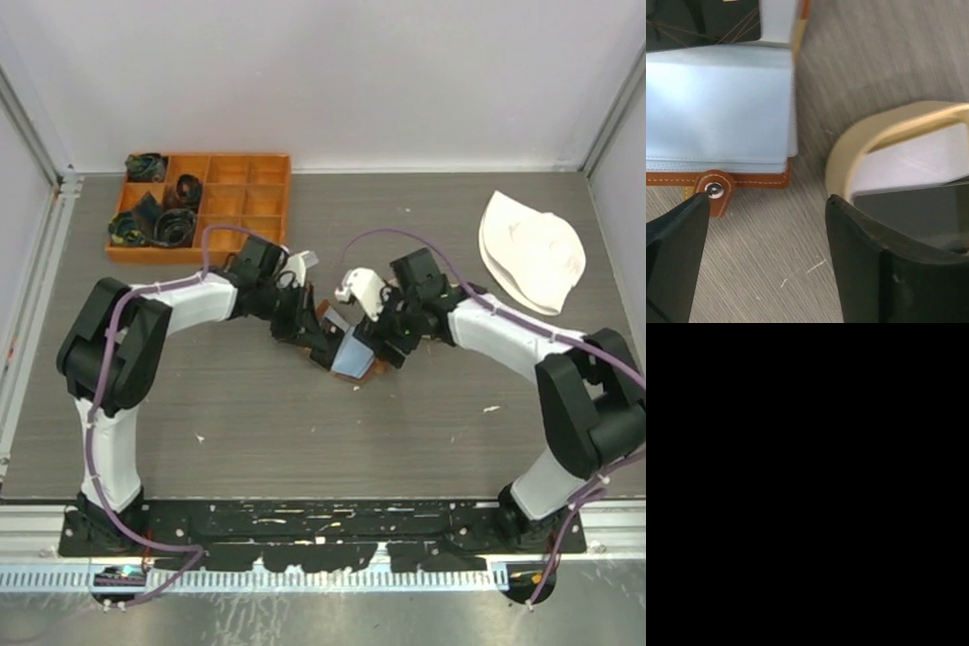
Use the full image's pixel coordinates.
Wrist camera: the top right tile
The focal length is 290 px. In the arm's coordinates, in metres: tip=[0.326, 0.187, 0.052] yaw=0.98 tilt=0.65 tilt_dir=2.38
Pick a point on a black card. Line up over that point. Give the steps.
Black card: at (671, 23)
Where the gripper would land: (761, 189)
Offset right in the picture ≈ -0.043 m
Offset up in the picture ≈ 0.086 m
Picture right, in the arm's axes = (cos(yaw), sin(yaw)) = (cos(0.98), sin(0.98)) = (0.557, 0.830)
Picture up, in the arm's axes = (-sin(yaw), cos(yaw)) = (-0.830, 0.557)
Move = offset right * picture right + offset up * picture up = -0.043 * (0.557, 0.830) + 0.086 * (-0.830, 0.557) = (-0.095, 0.012) m
Target = tip + move = (0.326, 0.187) + (-0.095, 0.012) = (0.231, 0.199) m
Length of the move = sqrt((-0.095)^2 + 0.012^2) = 0.096 m
Lined up before the move (within 0.02 m)? 0.096 >= 0.02, so no
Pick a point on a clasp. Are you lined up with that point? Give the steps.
Clasp: at (713, 192)
Where the gripper would land: (761, 189)
Offset right in the picture ≈ -0.027 m
Offset up in the picture ≈ 0.001 m
Picture right, in the arm's axes = (cos(yaw), sin(yaw)) = (cos(0.98), sin(0.98)) = (0.557, 0.830)
Picture up, in the arm's axes = (-sin(yaw), cos(yaw)) = (-0.830, 0.557)
Move = offset right * picture right + offset up * picture up = -0.027 * (0.557, 0.830) + 0.001 * (-0.830, 0.557) = (-0.016, -0.022) m
Target = tip + move = (0.326, 0.187) + (-0.016, -0.022) = (0.310, 0.165) m
Length of the move = sqrt((-0.016)^2 + (-0.022)^2) = 0.027 m
Lined up (within 0.02 m)? 0.027 >= 0.02, so no
